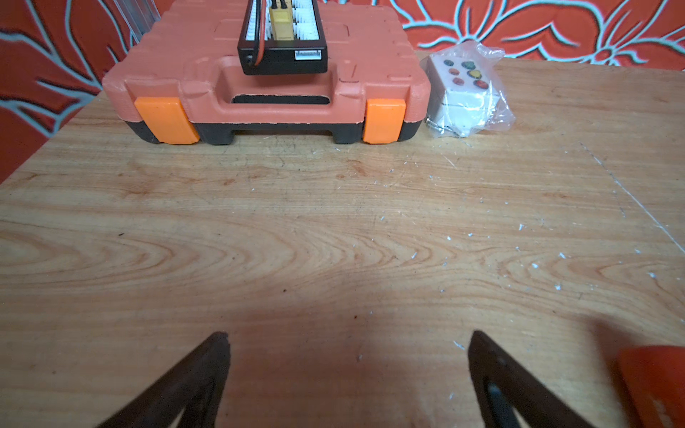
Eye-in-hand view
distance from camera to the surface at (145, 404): 6.6 centimeters
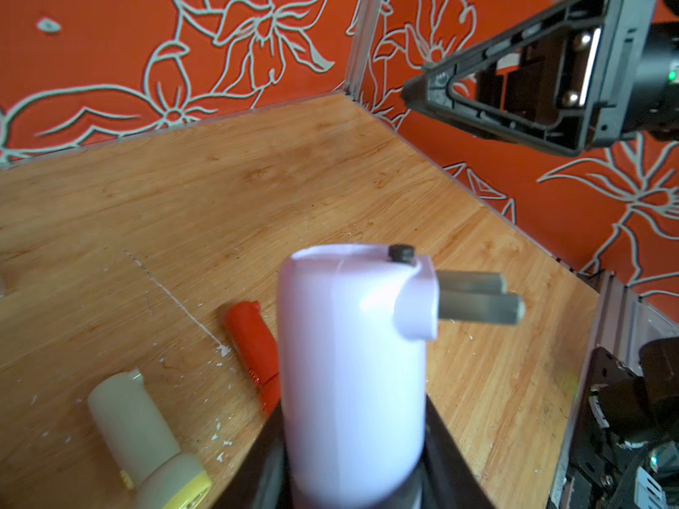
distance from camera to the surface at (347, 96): 74.0 centimeters
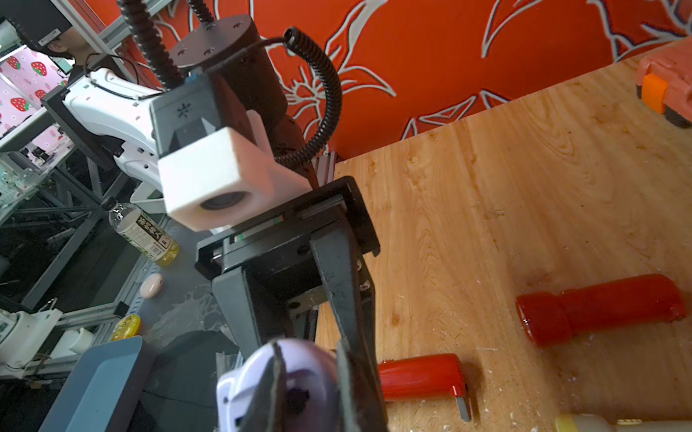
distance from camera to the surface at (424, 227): 51.2 centimeters
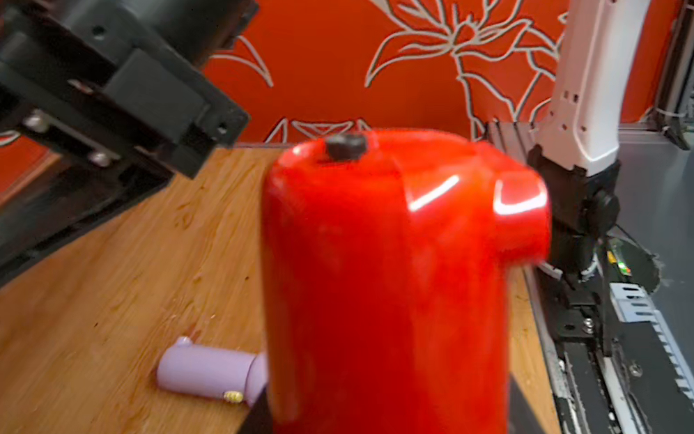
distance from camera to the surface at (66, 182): 16.7 centimeters
